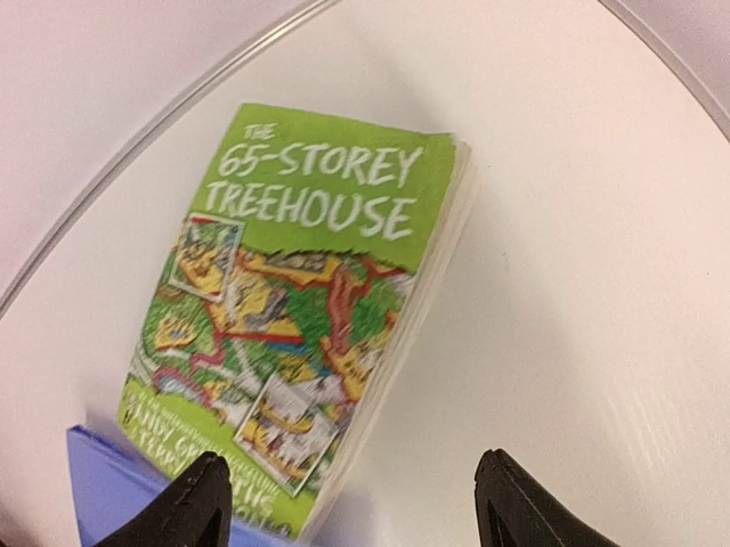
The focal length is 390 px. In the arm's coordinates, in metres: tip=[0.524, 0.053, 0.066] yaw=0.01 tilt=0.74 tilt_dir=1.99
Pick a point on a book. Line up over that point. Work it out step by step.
Book: pixel (310, 253)
Going straight down, the gripper lands at: (417, 426)
Offset right in the image ≈ -0.036 m
Offset up in the image ≈ 0.071 m
Image right, in the arm's axes = (cos(yaw), sin(yaw)) = (cos(0.01), sin(0.01)) = (1.000, 0.010)
Image up, in the arm's axes = (-sin(yaw), cos(yaw)) = (-0.010, 1.000)
Move = offset right · image right + offset up · image up = -0.036 · (1.000, 0.010) + 0.071 · (-0.010, 1.000) = (-0.037, 0.071) m
New position = tip + move = (0.524, 0.053) + (-0.037, 0.071) = (0.487, 0.124) m
Length of the move = √((-0.037)² + 0.071²) = 0.080 m
Lined up before the move (within 0.02 m)? 0.080 ≥ 0.02, so no
